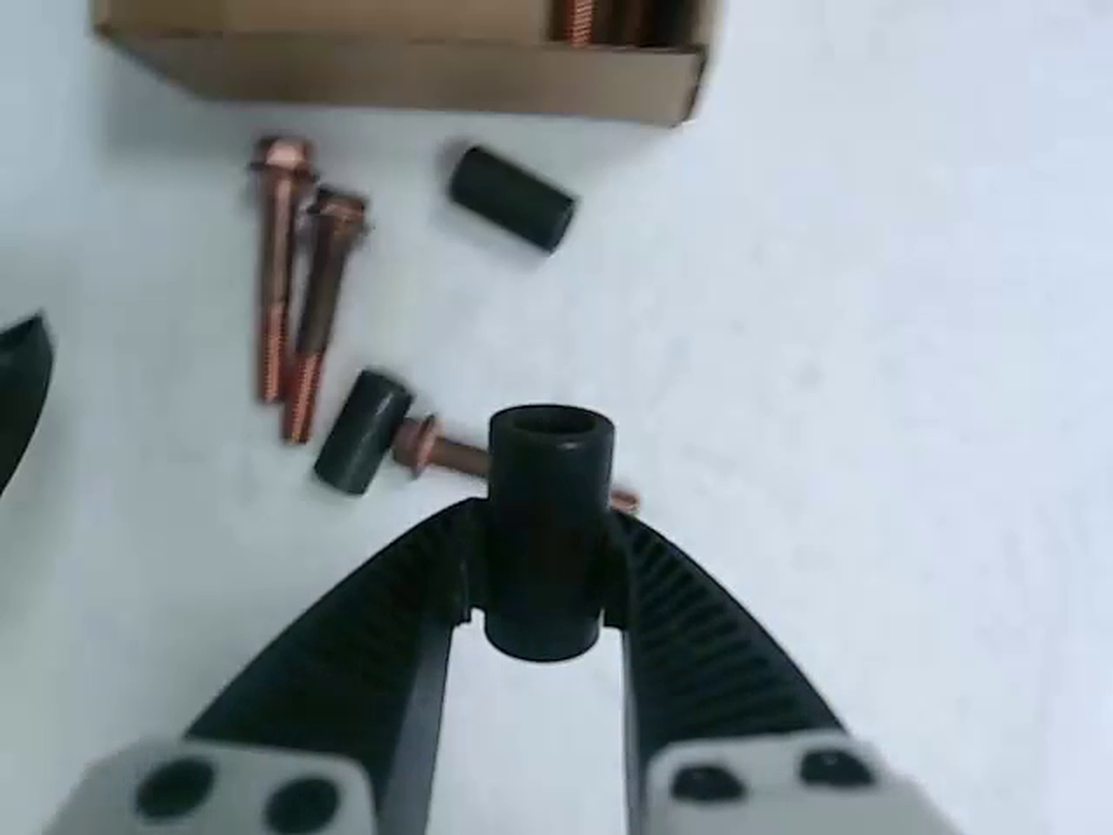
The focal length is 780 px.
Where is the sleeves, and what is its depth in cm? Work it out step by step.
Position in the image: (512, 199)
Endpoints: (454, 167), (567, 228)
Size in pixels = √((567 - 454)² + (228 - 167)²) = 128 px
Real size ≈ 3.6 cm
Distance from the camera = focal length × real size / size in pixels = 780 × 3.6 / 128 = 21.9 cm
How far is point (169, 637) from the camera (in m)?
0.25
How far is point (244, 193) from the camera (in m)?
0.24
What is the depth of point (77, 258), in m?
0.25
